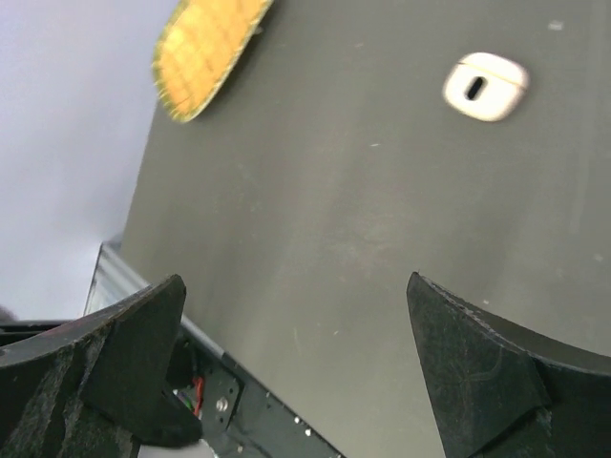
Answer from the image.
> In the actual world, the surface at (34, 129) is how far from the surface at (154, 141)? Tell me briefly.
Around 16.0 cm, point to point.
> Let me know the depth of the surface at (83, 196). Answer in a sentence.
I'd say 61.3 cm.
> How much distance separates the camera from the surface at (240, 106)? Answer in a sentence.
The depth is 47.6 cm.
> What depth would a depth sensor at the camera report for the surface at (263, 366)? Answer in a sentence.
I'd say 42.2 cm.
